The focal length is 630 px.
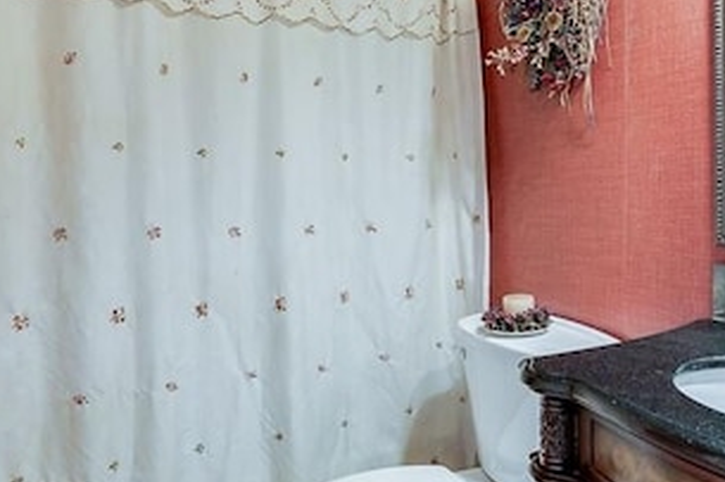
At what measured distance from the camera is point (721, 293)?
105 centimetres

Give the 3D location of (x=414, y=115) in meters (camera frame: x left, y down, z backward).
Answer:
(-0.16, -0.37, -1.83)

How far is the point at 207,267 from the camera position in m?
1.69

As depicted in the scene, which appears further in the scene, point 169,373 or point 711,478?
point 169,373

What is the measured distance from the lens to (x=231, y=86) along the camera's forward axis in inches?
65.8

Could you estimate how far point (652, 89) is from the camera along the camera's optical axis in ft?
3.89

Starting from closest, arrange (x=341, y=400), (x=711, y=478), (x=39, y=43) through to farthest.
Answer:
1. (x=711, y=478)
2. (x=39, y=43)
3. (x=341, y=400)

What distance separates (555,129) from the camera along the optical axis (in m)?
1.51

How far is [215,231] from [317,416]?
57cm

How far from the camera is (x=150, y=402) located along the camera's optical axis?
168 centimetres

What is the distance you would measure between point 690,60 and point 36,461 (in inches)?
65.4

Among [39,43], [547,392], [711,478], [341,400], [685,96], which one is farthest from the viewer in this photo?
[341,400]

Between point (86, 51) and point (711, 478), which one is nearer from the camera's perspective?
point (711, 478)

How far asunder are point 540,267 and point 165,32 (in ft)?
3.62

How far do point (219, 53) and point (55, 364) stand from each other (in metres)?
0.82

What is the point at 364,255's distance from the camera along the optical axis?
1.83m

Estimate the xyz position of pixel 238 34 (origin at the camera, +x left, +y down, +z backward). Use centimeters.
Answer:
(30, -53, -166)

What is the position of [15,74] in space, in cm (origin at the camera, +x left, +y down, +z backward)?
(75, -38, -153)

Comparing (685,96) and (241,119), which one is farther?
(241,119)

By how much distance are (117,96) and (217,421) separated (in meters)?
0.84

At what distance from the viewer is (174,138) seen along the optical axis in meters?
1.65

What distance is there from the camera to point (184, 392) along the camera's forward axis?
1700 mm

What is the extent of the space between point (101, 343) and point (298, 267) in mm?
483
